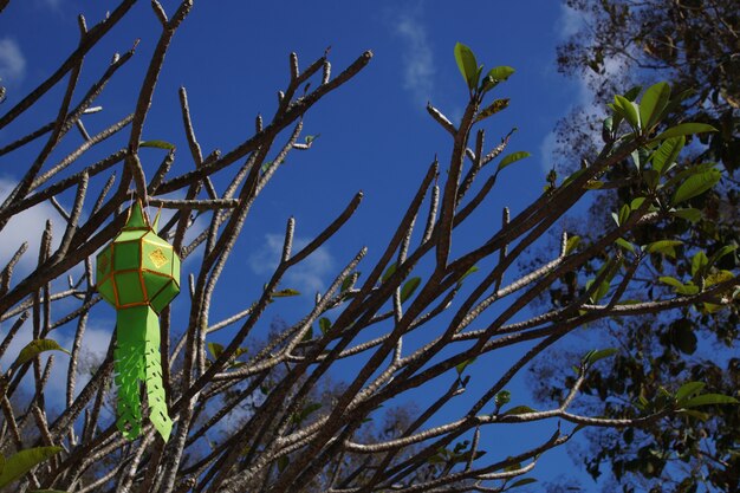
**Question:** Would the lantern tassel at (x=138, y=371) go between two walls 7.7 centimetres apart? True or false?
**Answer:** false

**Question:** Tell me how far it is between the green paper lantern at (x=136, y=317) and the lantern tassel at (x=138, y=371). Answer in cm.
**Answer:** Straight line: 16.2 centimetres.

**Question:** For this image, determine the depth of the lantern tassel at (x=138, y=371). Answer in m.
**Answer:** Depth: 3.427 metres.

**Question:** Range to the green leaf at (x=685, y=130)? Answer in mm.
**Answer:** Estimated at 4109 millimetres.

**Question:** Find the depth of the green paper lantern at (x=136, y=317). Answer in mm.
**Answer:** Estimated at 3520 millimetres.

